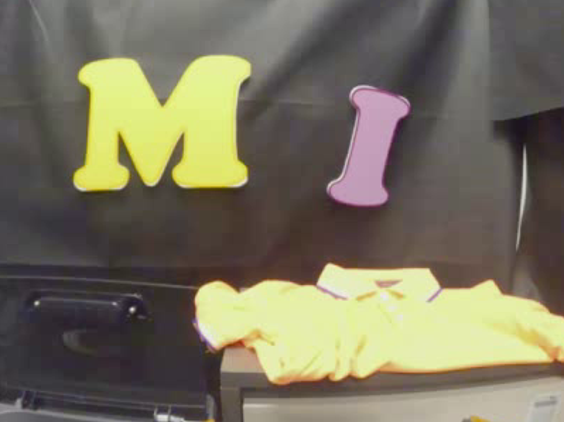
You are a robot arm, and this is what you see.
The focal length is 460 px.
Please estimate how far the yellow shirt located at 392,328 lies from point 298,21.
0.765 metres.
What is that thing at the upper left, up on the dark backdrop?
A yellow letter M
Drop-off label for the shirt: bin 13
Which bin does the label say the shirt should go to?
Bin 13
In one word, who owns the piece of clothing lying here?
Unknown; the photo can't show who owns it.
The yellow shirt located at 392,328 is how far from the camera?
0.417 metres.
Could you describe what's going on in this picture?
Two big cut-out letters, a yellow M and a purple I, hang on a dark fabric backdrop. Below them, a yellow collared shirt is draped over a cabinet or box, and an open black case sits to the left.
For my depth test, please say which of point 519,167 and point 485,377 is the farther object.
Point 519,167.
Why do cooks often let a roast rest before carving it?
Resting helps the meat hold on to its juices when it's cut.
